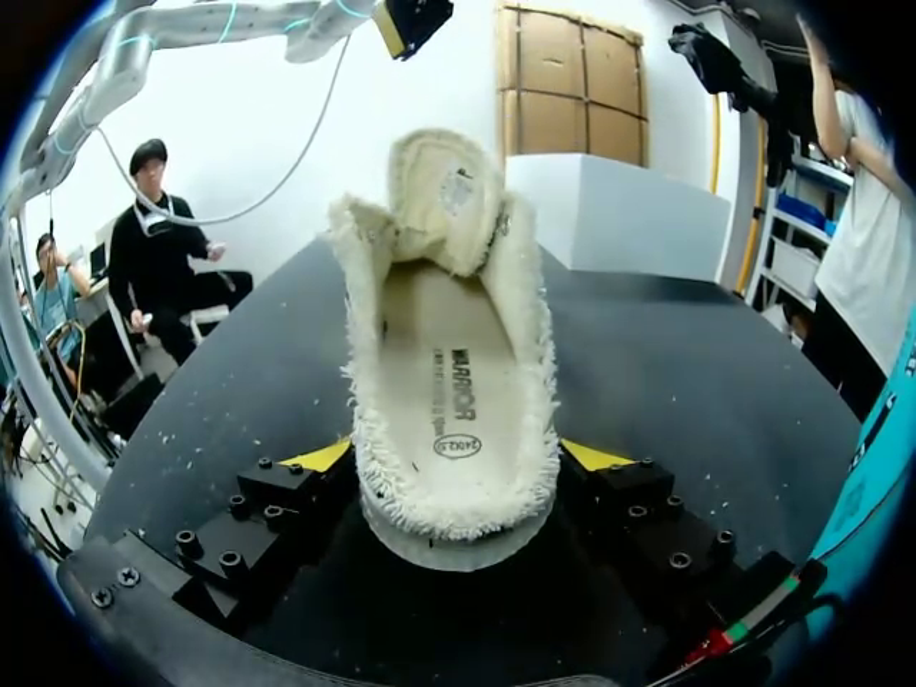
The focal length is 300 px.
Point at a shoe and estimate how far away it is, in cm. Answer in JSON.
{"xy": [431, 504], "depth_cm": 7.0}
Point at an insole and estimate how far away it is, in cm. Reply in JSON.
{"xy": [440, 437], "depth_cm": 11.1}
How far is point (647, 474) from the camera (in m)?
0.068
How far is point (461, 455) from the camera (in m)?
0.103
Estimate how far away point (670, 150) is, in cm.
101.3
